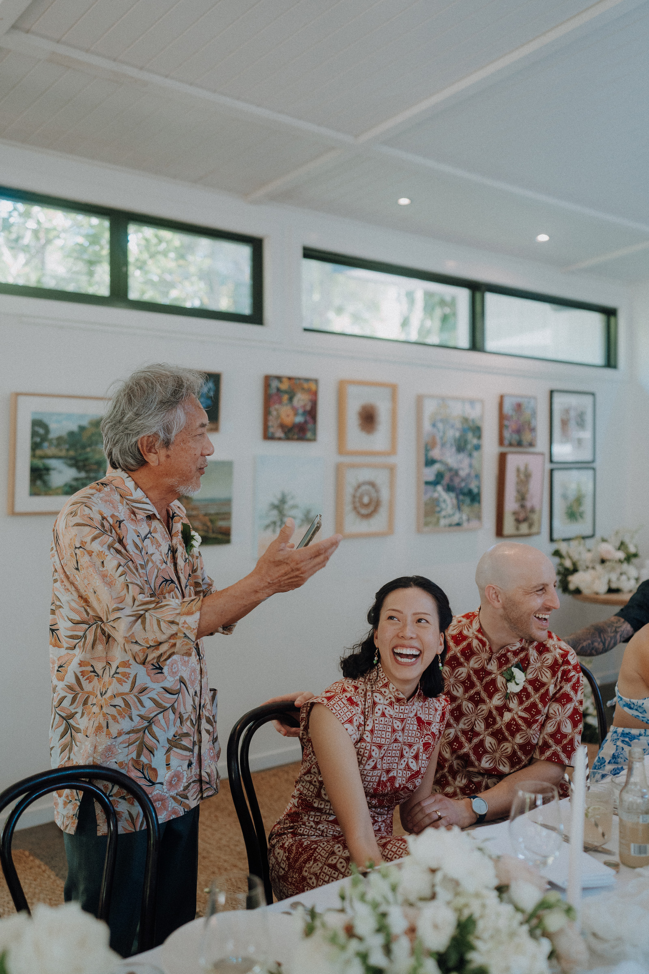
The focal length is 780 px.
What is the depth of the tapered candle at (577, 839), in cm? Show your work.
Endpoints: (581, 745), (573, 905)
Physical size ~ 24.2 cm
Apparent size = sqrt((581 - 573)**2 + (905 - 745)**2) = 160 px
Distance from the camera = focal length * physical size / apparent size = 780 * 24.2 / 160 = 118.0 cm
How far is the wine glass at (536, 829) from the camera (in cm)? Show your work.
Endpoints: (537, 780), (537, 866)
Physical size ~ 14.5 cm
Apparent size = 866 - 780 = 86 px
Distance from the camera = focal length * physical size / apparent size = 780 * 14.5 / 86 = 131.5 cm
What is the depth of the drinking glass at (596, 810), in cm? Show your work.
Endpoints: (599, 783), (597, 847)
Physical size ~ 13.4 cm
Apparent size = sqrt((599 - 597)**2 + (847 - 783)**2) = 64 px
Distance from the camera = focal length * physical size / apparent size = 780 * 13.4 / 64 = 163.3 cm
